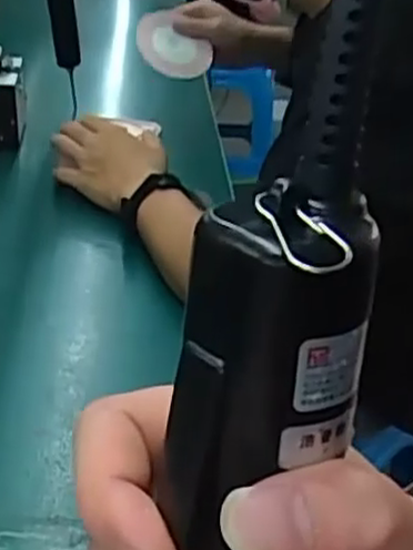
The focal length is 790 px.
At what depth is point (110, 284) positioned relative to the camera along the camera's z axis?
0.716 meters

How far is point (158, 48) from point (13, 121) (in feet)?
0.679

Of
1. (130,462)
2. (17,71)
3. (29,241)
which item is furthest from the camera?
(17,71)

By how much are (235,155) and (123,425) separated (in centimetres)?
280.9

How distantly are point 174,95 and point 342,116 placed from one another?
1.310m

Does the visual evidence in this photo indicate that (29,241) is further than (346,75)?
Yes

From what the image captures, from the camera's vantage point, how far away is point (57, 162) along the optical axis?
0.878 meters

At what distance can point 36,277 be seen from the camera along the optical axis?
73.0 cm

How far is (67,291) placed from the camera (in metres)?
0.706

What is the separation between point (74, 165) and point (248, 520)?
752mm

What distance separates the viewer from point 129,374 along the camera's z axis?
61.2cm

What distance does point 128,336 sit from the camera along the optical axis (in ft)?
2.133

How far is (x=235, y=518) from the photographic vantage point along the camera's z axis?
0.153 m

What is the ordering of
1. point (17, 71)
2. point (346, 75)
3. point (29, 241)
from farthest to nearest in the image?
point (17, 71), point (29, 241), point (346, 75)

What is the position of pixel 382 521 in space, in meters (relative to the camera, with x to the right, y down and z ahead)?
(0.035, 0.050, 0.156)

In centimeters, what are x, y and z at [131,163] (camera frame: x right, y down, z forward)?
(-8.0, -11.5, 84.0)

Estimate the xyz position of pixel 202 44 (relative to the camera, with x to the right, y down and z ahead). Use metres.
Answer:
(-0.008, -0.290, 1.051)

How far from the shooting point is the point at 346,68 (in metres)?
0.156

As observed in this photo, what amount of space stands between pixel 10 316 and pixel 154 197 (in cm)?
18.9

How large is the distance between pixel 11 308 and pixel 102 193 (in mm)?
207

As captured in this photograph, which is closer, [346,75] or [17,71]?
[346,75]

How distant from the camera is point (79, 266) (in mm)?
747
